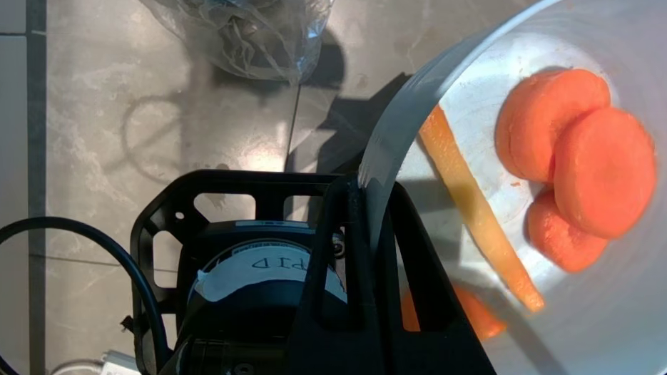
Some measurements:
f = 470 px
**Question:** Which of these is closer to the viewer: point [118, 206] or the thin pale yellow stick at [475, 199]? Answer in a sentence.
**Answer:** In the comparison between point [118, 206] and the thin pale yellow stick at [475, 199], the closer to the camera is the thin pale yellow stick at [475, 199].

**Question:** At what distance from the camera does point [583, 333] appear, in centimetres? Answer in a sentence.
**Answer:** The depth of point [583, 333] is 20.1 cm.

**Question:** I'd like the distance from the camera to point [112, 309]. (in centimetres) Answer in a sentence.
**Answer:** As far as I can tell, point [112, 309] is 77.5 cm from the camera.

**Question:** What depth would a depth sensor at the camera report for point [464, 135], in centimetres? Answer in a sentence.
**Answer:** Relative to the camera, point [464, 135] sits at a depth of 19.0 cm.

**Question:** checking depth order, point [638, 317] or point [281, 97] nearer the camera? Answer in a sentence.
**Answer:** Checking point [638, 317] against point [281, 97], the one with less depth is point [638, 317].

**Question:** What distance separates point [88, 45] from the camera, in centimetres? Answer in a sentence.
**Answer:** The distance from the camera to point [88, 45] is 63.3 cm.

